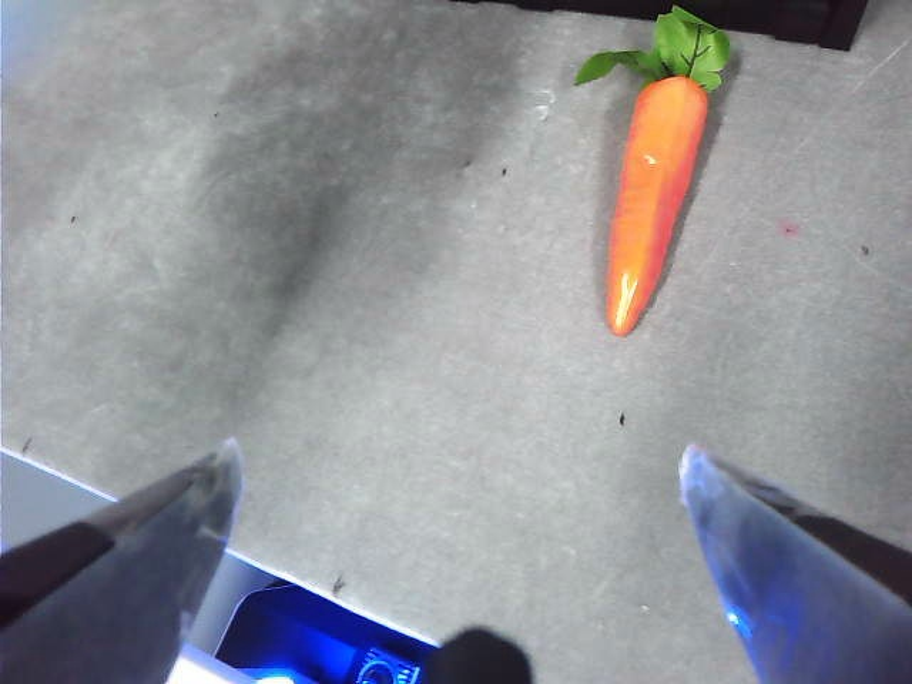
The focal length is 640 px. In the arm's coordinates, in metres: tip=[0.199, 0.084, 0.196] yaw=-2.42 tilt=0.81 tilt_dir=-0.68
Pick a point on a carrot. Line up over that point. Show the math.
Carrot: at (681, 67)
Where the gripper would land: (536, 559)
Gap right in the picture ≈ 0.093 m
Gap up in the picture ≈ 0.253 m
Picture right, in the arm's axes = (cos(yaw), sin(yaw)) = (cos(-2.42), sin(-2.42)) = (-0.751, -0.661)
Picture up, in the arm's axes = (-sin(yaw), cos(yaw)) = (0.661, -0.751)
Move = gap right × picture right + gap up × picture up = 0.093 × (-0.751, -0.661) + 0.253 × (0.661, -0.751) = (0.097, -0.251) m
Goal = tip + move = (0.199, 0.084) + (0.097, -0.251) = (0.296, -0.167) m
Length of the move = √(0.097² + (-0.251)²) = 0.269 m
Lined up before the move (within 0.02 m)? 0.269 ≥ 0.02, so no
